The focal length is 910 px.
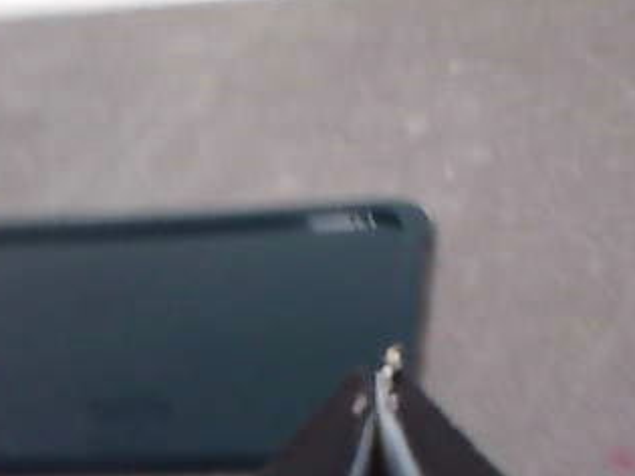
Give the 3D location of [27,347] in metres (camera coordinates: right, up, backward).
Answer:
(-0.119, -0.045, -0.386)

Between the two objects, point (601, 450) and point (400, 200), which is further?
point (400, 200)

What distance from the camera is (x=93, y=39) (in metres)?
0.75

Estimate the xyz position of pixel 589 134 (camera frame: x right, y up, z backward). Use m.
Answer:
(0.145, 0.055, -0.474)

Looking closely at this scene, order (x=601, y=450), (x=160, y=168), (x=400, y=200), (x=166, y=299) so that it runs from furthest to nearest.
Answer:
1. (x=160, y=168)
2. (x=400, y=200)
3. (x=166, y=299)
4. (x=601, y=450)

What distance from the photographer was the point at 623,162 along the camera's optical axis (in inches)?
17.44

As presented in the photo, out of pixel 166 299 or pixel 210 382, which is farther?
pixel 166 299

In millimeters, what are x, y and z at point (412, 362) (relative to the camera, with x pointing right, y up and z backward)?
(35, -46, -336)

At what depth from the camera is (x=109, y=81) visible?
0.66 m

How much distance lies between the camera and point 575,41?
584mm

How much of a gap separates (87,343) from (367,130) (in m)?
0.22

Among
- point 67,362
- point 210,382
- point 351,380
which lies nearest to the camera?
point 351,380

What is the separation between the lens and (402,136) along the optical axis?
0.51 metres

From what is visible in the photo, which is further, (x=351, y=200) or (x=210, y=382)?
(x=351, y=200)

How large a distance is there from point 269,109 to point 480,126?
14.0 cm

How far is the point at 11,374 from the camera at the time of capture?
373mm

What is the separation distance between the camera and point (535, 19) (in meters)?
0.63

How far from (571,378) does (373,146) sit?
217 mm

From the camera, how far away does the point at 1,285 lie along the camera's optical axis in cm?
43.4

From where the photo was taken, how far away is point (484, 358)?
338 mm

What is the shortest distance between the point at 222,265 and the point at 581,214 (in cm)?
16.5

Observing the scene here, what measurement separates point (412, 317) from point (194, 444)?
0.10 metres

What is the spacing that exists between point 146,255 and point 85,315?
4.6cm
